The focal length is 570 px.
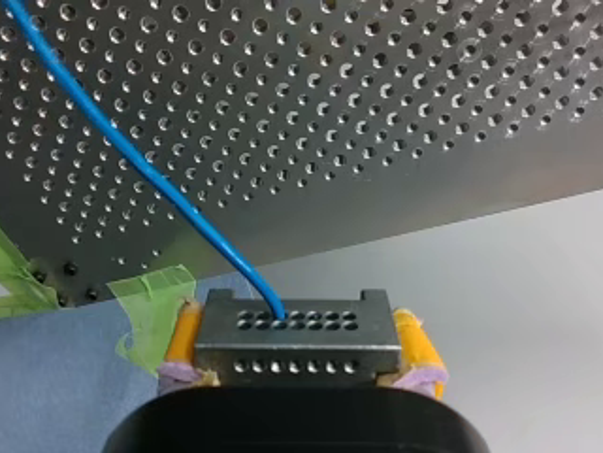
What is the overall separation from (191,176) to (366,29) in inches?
6.02

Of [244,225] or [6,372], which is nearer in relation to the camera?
[244,225]

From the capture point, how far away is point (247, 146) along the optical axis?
0.376m

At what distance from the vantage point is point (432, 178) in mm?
392

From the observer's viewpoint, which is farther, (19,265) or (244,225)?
(19,265)

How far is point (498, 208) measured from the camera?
408 mm

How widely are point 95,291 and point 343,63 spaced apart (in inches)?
10.89

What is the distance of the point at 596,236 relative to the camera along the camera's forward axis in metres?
0.436

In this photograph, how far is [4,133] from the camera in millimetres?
371

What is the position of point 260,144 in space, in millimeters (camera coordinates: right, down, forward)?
(-27, -54, 375)

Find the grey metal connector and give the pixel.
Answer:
[294, 355]

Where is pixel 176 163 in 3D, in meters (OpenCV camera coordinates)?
(-0.085, -0.043, 0.386)

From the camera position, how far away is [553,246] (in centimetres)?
44.1

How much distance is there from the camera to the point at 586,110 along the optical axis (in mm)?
359

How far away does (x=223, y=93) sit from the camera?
35.2 centimetres

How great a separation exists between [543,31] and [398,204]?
14.0 cm

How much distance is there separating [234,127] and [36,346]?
395 mm
